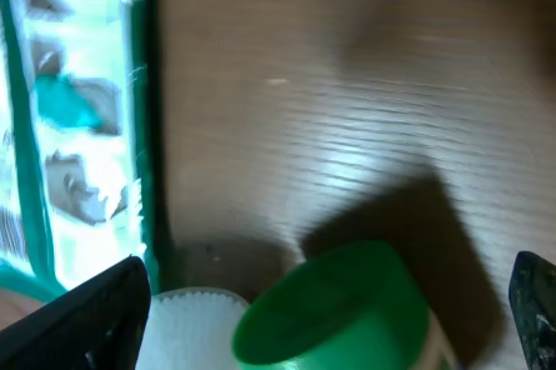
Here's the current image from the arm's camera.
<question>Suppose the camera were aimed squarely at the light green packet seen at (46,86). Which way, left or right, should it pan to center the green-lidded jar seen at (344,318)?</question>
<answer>right</answer>
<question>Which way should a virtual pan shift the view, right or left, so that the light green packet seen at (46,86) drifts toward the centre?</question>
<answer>left</answer>
